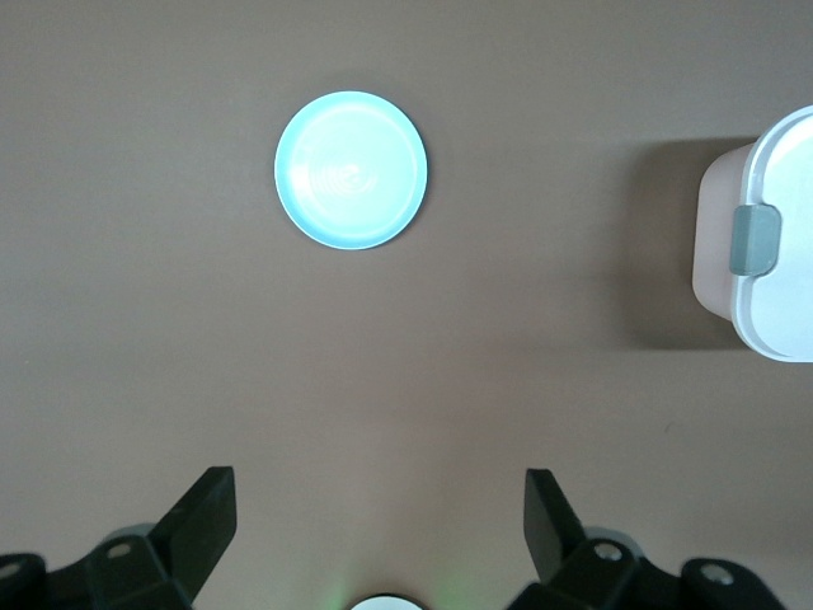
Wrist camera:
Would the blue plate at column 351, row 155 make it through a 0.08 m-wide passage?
No
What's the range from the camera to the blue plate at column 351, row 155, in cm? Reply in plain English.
The range from the camera to the blue plate at column 351, row 155 is 59.6 cm.
